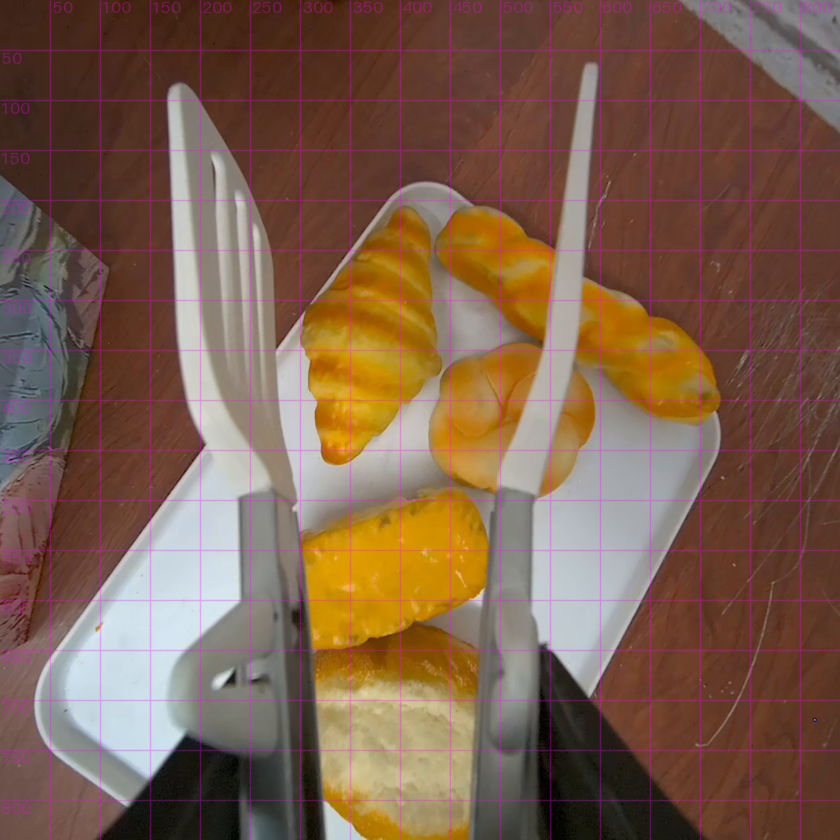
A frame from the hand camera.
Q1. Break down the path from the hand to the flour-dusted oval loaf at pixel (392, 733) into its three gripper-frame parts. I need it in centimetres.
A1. 0.6 cm left; 14.3 cm down; 7.7 cm forward.

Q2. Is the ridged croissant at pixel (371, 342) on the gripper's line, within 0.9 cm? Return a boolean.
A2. False

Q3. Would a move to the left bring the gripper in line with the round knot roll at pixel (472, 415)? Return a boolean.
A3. False

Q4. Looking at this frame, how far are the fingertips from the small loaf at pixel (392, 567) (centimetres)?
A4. 15.1 cm.

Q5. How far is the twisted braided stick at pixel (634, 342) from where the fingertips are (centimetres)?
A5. 24.9 cm.

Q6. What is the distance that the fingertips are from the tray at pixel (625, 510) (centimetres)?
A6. 26.3 cm.

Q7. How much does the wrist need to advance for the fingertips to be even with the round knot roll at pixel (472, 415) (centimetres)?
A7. 18.0 cm.

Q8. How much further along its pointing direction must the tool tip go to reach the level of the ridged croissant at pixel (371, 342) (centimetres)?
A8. 18.0 cm.

